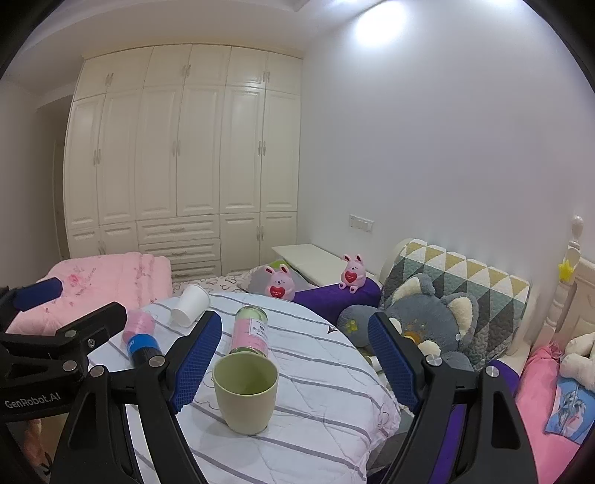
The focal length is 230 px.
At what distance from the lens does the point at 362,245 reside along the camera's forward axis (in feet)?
4.978

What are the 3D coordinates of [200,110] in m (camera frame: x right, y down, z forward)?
(-0.829, -1.289, 1.631)

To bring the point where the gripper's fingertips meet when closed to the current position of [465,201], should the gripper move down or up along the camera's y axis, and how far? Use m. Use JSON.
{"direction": "up", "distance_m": 0.281}

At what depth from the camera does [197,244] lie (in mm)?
1984

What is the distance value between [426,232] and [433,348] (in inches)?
25.67

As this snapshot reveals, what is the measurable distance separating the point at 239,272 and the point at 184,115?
1.605m

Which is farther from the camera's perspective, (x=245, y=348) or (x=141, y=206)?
(x=141, y=206)

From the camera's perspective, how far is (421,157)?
99.5cm

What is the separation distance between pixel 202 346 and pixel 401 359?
0.276 feet

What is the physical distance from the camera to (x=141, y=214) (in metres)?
1.671

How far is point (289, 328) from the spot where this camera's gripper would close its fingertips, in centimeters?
37.7

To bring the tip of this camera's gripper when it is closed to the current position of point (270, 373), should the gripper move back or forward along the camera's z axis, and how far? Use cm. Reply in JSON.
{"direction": "forward", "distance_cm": 13.0}

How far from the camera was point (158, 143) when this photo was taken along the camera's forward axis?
156.3 cm

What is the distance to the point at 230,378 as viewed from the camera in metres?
0.260

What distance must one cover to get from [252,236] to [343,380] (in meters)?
1.974

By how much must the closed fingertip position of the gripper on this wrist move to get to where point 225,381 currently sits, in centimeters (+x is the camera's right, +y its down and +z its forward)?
(-8.6, 12.3, 12.0)

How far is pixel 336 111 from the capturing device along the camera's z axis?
1551 millimetres

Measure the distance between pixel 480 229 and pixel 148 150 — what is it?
2.356 metres

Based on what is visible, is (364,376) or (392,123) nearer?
(364,376)

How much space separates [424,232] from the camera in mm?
1058

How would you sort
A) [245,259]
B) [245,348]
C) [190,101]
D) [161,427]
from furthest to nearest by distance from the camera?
[245,259], [190,101], [245,348], [161,427]

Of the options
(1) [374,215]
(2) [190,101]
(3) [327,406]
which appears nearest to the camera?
(3) [327,406]

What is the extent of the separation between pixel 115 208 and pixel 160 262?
784 mm

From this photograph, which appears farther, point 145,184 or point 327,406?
point 145,184

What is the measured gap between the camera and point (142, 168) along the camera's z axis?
1565 millimetres

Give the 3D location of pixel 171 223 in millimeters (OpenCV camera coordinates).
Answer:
(-1077, -279, 1828)

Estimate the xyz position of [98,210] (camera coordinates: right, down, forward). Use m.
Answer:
(-1.722, -0.396, 1.459)
